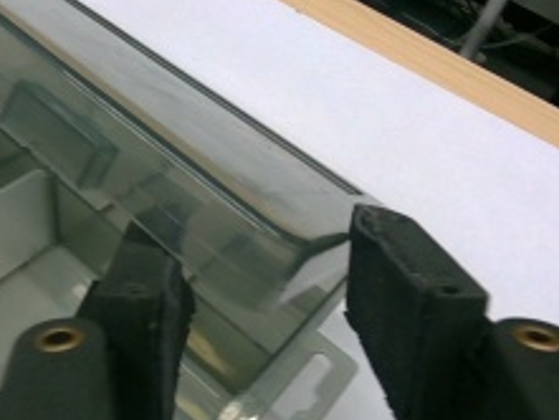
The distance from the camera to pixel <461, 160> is 31 cm.
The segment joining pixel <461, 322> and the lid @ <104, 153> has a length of 6 cm.
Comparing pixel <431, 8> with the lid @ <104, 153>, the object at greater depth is pixel <431, 8>.
